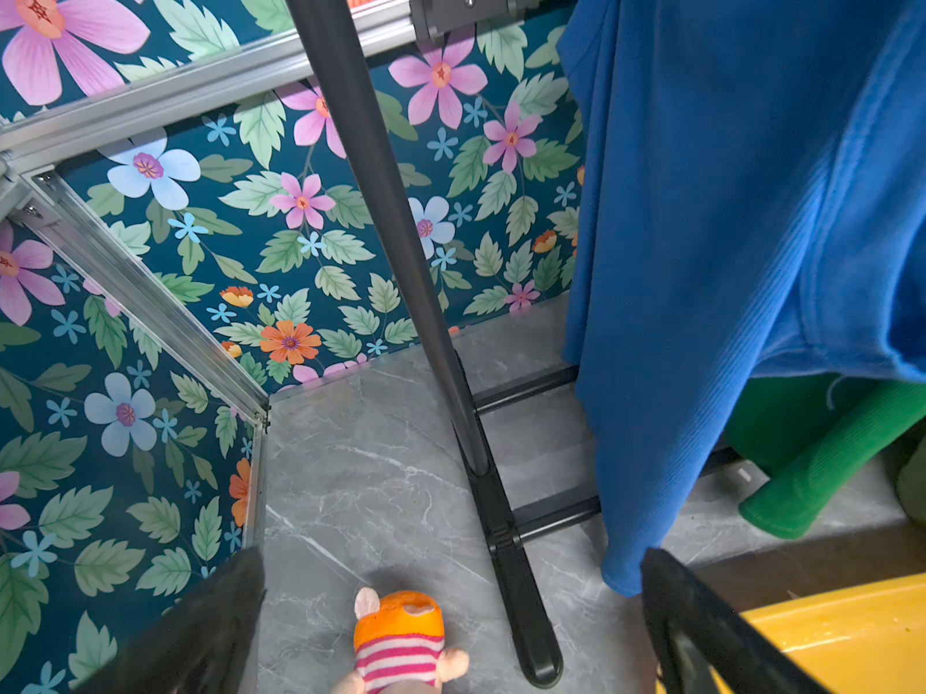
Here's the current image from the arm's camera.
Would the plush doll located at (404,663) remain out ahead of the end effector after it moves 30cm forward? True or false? False
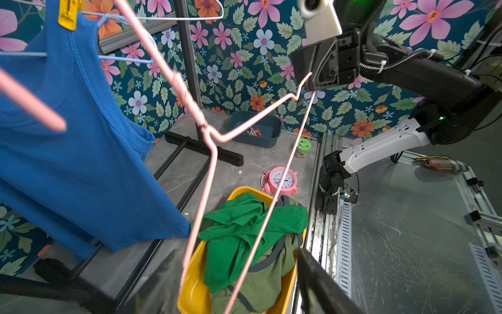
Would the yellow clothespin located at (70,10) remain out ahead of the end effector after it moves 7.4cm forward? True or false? True
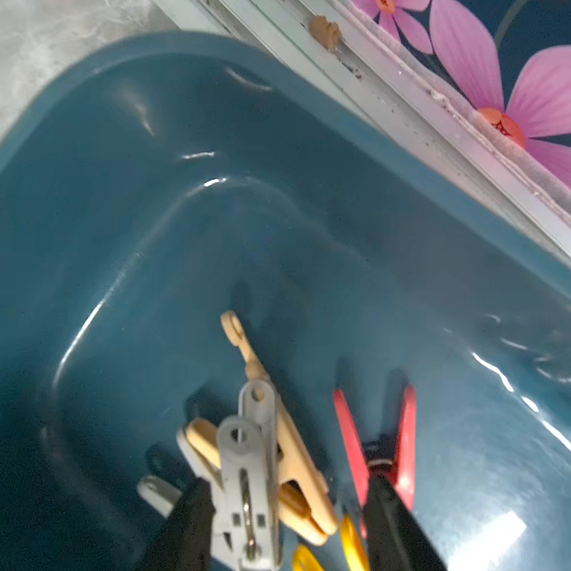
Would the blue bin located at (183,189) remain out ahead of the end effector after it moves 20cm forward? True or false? False
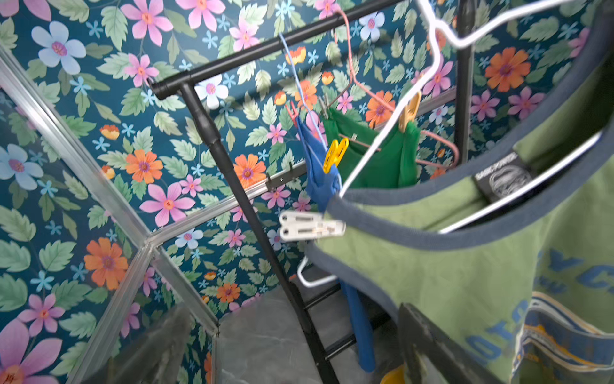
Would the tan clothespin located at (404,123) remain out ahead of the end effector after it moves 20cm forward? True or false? True
